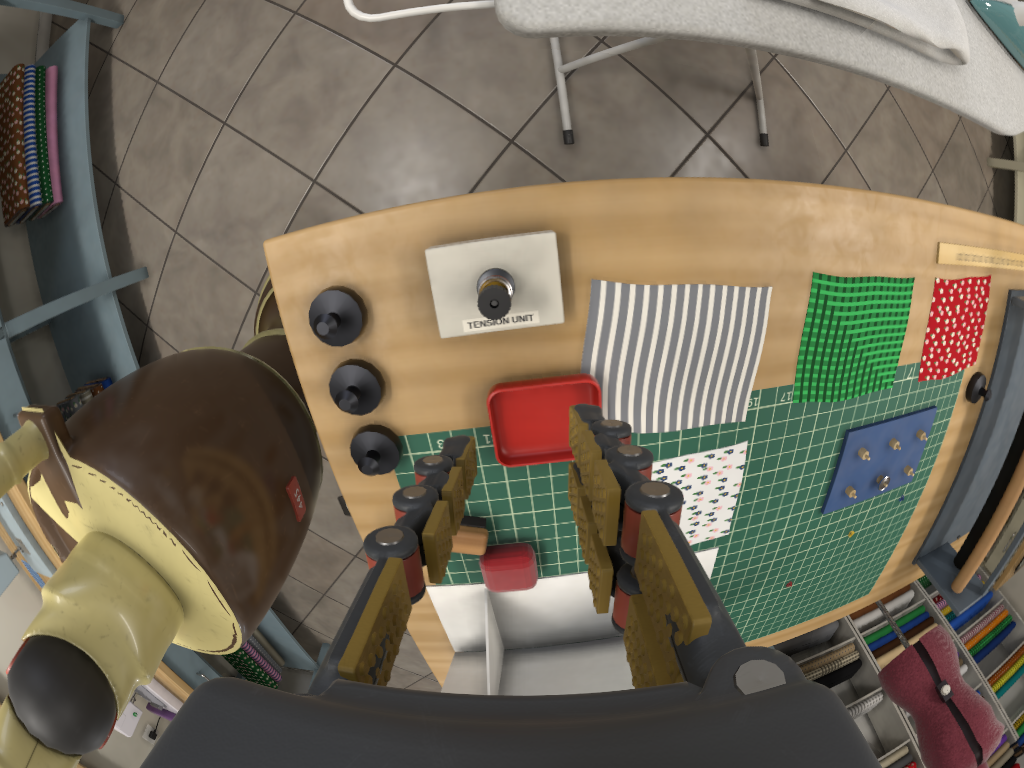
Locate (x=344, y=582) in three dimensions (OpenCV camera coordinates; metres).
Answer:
(-0.789, 0.935, 1.758)

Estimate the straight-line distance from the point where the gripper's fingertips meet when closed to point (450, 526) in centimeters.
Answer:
4.4

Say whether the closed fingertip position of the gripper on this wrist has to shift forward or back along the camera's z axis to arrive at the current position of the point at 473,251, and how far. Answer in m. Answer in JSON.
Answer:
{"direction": "forward", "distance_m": 0.175}

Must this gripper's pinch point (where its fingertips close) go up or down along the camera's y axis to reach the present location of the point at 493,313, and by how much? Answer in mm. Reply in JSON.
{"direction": "up", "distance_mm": 85}

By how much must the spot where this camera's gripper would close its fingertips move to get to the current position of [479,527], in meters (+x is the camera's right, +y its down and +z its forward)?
(-0.042, 0.132, 0.313)

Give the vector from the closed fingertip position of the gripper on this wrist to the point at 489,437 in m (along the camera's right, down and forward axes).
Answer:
(-0.028, 0.021, 0.281)

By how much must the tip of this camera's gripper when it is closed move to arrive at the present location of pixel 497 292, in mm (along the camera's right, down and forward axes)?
(-14, -99, 128)

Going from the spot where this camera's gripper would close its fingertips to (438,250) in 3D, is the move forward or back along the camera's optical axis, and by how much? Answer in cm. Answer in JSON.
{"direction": "forward", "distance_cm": 17.4}

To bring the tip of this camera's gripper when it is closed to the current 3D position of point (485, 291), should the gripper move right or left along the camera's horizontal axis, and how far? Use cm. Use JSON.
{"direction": "left", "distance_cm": 2.2}

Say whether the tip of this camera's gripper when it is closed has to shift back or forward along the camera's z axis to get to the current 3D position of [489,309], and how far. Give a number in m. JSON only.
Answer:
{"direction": "forward", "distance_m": 0.133}

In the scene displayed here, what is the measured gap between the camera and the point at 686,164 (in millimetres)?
1061

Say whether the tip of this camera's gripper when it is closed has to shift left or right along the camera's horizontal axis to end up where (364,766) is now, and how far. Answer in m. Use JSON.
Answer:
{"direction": "left", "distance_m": 0.020}

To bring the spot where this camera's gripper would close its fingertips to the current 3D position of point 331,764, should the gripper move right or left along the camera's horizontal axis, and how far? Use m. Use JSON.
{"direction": "left", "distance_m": 0.023}

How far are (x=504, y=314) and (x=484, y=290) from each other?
0.073ft

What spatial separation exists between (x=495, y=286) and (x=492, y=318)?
23mm

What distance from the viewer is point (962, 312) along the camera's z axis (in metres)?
0.383

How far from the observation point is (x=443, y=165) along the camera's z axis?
3.492 feet

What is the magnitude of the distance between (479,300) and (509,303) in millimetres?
21

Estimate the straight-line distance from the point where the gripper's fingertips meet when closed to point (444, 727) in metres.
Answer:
0.128

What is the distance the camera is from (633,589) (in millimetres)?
100
